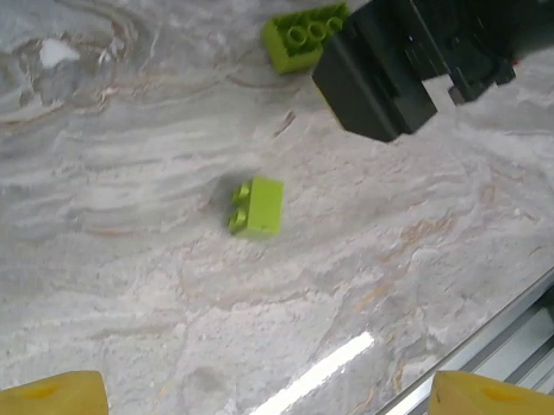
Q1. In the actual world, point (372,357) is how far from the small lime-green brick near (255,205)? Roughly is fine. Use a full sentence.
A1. Measured in 3D, the distance from point (372,357) to the small lime-green brick near (255,205) is 13 cm.

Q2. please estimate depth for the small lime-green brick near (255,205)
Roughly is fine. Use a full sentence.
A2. The distance between the lens and the small lime-green brick near (255,205) is 27 cm.

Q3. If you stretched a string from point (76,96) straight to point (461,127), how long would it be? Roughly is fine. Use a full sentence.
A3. Point (461,127) lies at a distance from point (76,96) of about 29 cm.

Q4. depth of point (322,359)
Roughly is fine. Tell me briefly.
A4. The picture puts point (322,359) at a depth of 29 cm.

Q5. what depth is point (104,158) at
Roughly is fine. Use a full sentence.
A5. As far as I can tell, point (104,158) is 27 cm from the camera.

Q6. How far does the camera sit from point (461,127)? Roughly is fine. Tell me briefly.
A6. Point (461,127) is at a depth of 38 cm.

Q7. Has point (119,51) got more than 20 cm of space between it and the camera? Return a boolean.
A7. True

